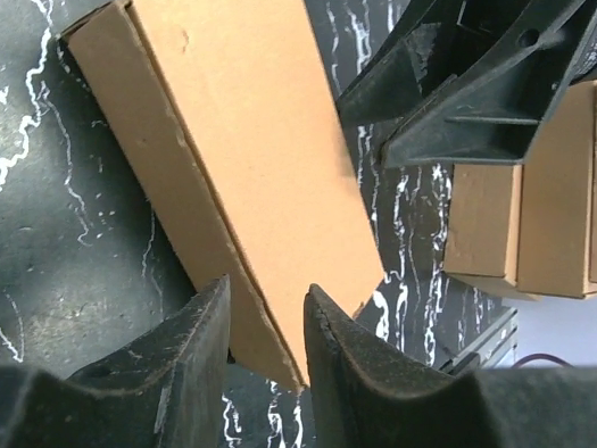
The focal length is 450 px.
distance camera to the spot at pixel 433,212 (cm) = 46.7
measured distance the spot at pixel 321,314 to the spot at pixel 323,364 (cm) = 1.9
farther target (the spot at pixel 278,333, the spot at pixel 323,364) = spot at pixel 278,333
